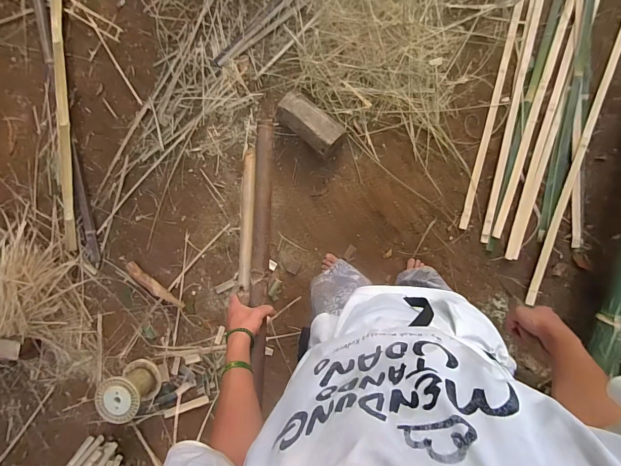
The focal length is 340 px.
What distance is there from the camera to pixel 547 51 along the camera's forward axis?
131.7cm

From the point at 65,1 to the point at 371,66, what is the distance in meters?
1.474

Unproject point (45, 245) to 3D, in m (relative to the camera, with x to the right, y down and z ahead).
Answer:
(-1.278, 0.062, 1.626)

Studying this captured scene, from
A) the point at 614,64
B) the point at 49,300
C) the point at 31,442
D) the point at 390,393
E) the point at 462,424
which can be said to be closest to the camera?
the point at 462,424

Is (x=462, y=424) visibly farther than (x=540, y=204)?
No

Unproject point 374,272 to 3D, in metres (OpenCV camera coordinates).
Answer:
(0.272, 0.168, 1.440)

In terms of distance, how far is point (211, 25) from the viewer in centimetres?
152.5

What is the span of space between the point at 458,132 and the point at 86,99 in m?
1.705

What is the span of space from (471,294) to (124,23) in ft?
6.500

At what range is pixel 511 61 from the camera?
1.342 m

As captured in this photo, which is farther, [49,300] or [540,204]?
[49,300]

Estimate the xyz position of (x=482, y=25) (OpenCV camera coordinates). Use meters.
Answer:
(0.693, -0.835, 1.356)

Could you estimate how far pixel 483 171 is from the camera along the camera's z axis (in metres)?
1.363

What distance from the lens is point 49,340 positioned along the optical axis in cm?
167.0

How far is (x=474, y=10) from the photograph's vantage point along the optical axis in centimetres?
135.9

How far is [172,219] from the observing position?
158.2 cm

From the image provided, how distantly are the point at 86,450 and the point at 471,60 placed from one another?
8.211ft

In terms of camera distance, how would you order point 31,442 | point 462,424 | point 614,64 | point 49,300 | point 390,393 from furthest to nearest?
1. point 31,442
2. point 49,300
3. point 614,64
4. point 390,393
5. point 462,424

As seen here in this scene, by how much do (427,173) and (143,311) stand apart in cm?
144.8

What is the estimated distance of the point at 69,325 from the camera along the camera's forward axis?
164.9 centimetres

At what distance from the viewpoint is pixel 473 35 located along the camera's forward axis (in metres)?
1.359

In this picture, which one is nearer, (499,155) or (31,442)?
(499,155)

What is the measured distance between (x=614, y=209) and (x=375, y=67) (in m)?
1.068
